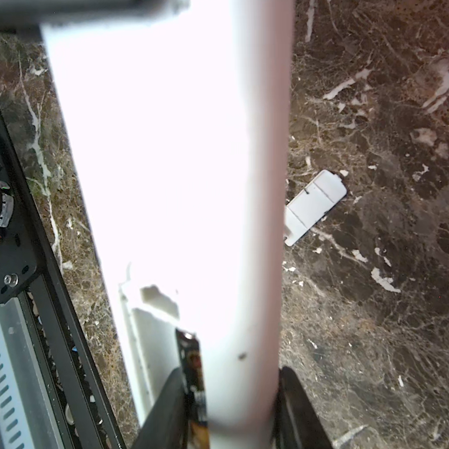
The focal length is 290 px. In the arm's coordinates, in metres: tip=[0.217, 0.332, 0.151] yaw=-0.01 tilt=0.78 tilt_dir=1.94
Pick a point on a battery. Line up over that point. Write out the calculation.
Battery: pixel (194, 366)
Where the gripper would land: (226, 384)
Offset right in the picture ≈ 0.000 m
Offset up in the picture ≈ 0.010 m
Picture right, in the arm's axes = (cos(yaw), sin(yaw)) = (cos(-0.01), sin(-0.01)) = (1.000, -0.010)
Picture up, in the arm's axes = (-sin(yaw), cos(yaw)) = (0.010, 1.000)
Move = offset right × picture right + offset up × picture up = 0.000 × (1.000, -0.010) + 0.010 × (0.010, 1.000) = (0.000, 0.010) m
Goal = tip + move = (0.217, 0.332) + (0.000, 0.010) = (0.217, 0.342) m
Distance to move = √(0.000² + 0.010²) = 0.010 m
Lined up to begin with (within 0.02 m)? 0.010 < 0.02, so yes
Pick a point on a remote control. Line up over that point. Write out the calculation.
Remote control: pixel (168, 149)
Where the gripper would land: (226, 384)
Offset right in the picture ≈ 0.010 m (as if seen from straight overhead; perspective puts the point's pixel left of the landing spot)
Offset up in the picture ≈ 0.049 m
Picture right, in the arm's axes = (cos(yaw), sin(yaw)) = (cos(-0.01), sin(-0.01)) = (1.000, -0.010)
Picture up, in the arm's axes = (-sin(yaw), cos(yaw)) = (0.010, 1.000)
Move = offset right × picture right + offset up × picture up = 0.010 × (1.000, -0.010) + 0.049 × (0.010, 1.000) = (0.010, 0.049) m
Goal = tip + move = (0.217, 0.332) + (0.010, 0.049) = (0.227, 0.381) m
Distance to move = √(0.010² + 0.049²) = 0.050 m
Lined up to begin with (within 0.02 m)? 0.050 ≥ 0.02, so no
